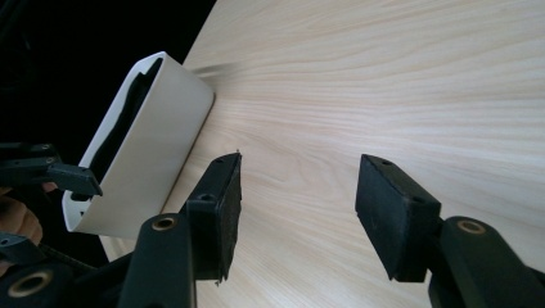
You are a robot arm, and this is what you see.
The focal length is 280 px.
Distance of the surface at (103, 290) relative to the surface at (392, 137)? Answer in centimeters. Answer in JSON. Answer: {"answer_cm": 20}
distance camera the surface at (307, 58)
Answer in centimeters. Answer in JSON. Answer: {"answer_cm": 32}
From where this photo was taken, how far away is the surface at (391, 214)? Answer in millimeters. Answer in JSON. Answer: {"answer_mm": 78}
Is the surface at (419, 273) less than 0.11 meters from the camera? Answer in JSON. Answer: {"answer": true}
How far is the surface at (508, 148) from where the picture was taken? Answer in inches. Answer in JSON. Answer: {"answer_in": 6}
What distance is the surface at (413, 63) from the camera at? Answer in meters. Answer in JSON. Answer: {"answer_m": 0.22}
